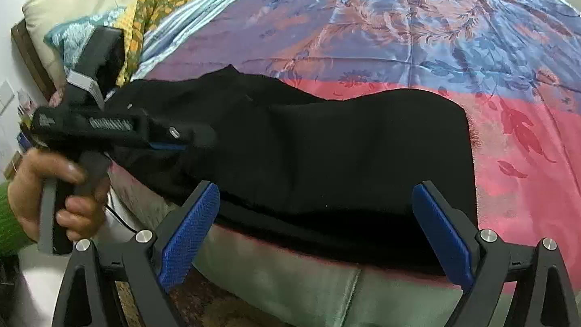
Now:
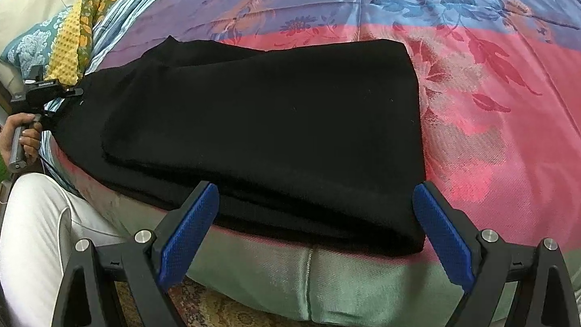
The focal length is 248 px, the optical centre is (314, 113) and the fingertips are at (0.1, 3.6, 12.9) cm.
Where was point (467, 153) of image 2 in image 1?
[487, 210]
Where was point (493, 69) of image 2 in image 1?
[518, 139]
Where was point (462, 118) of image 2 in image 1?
[487, 180]
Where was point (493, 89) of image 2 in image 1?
[515, 157]
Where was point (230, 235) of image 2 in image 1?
[282, 252]
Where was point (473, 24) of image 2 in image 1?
[506, 94]
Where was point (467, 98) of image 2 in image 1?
[493, 163]
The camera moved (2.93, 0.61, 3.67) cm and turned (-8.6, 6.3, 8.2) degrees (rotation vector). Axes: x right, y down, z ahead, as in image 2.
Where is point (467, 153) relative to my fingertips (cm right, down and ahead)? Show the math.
Same point in image 1: (487, 210)
Lens distortion: too large to triangulate
Depth by eye ≈ 13.5 cm
Right of the camera ≈ 9.8 cm
Down from the camera ≈ 2.6 cm
From the fingertips = (right, down, depth) - fingertips = (9.8, 2.6, 13.5) - (0.1, 3.6, 12.9) = (9.7, -1.0, 0.6) cm
Would the fingertips close on that exact spot? no
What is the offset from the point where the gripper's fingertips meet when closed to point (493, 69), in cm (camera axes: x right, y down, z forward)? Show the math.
Same point in image 1: (518, 139)
Lens distortion: too large to triangulate
Depth by eye ≈ 18.1 cm
Right of the camera ≈ 16.4 cm
Down from the camera ≈ -4.0 cm
From the fingertips = (right, down, depth) - fingertips = (16.4, -4.0, 18.1) - (0.1, 3.6, 12.9) = (16.3, -7.6, 5.2) cm
Would the fingertips close on that exact spot? no
